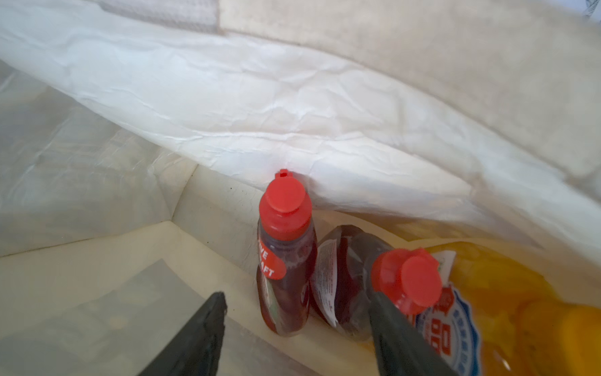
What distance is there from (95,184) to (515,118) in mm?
250

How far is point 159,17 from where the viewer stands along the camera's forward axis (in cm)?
7.3

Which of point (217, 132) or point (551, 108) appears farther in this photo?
point (217, 132)

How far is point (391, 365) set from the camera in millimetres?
81

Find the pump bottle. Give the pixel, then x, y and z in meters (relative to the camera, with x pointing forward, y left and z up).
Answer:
[513, 299], at (0.115, -0.105, -0.051)

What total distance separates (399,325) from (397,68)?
0.08 meters

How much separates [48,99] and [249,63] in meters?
0.13

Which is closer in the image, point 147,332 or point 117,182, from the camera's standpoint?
point 147,332

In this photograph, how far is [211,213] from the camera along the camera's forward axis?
295 mm

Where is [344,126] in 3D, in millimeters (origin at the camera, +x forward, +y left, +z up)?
(89, -17, 23)

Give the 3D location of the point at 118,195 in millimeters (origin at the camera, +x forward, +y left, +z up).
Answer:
(200, 163, -6)

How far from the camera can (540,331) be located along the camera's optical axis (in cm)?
10.4

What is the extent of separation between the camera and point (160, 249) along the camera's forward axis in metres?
0.24

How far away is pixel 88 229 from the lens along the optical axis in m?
0.19

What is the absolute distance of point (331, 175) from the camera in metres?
0.12

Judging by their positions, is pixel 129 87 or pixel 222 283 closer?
pixel 129 87

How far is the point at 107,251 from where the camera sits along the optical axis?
20.0 centimetres
